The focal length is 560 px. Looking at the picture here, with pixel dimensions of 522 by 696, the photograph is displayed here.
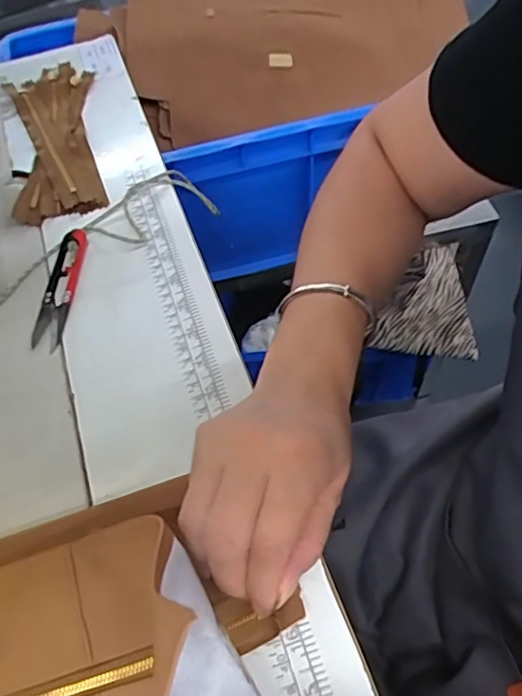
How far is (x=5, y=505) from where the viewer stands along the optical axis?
30.4 cm

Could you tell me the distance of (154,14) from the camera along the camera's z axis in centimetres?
66.5

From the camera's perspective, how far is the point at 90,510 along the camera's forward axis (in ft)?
0.98

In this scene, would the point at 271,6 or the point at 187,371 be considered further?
the point at 271,6

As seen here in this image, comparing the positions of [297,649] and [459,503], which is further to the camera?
[459,503]

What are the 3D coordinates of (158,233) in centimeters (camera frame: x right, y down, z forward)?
(-7.9, -8.6, 43.3)

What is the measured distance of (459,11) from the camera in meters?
0.77

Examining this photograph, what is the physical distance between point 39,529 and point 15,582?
3.1cm

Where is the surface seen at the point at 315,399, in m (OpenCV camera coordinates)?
(0.027, 0.026, 0.279)

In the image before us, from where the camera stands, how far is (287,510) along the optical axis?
0.781 ft

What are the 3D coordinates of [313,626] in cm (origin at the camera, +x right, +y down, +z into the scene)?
(2.6, 13.7, 26.4)

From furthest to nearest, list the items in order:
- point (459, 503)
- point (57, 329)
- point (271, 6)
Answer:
1. point (271, 6)
2. point (459, 503)
3. point (57, 329)

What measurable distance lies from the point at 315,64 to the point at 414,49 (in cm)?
14.7

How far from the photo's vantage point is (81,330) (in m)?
0.38

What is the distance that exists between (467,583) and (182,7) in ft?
2.21

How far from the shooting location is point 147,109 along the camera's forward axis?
0.65m

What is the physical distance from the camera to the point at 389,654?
46.5 cm

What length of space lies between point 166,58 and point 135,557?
0.56 meters

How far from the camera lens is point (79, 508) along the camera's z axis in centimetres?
30.6

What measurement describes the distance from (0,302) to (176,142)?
1.088 ft

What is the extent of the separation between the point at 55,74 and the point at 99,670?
517mm

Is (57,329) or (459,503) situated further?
(459,503)

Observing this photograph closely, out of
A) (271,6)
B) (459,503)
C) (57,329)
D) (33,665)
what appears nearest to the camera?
(33,665)
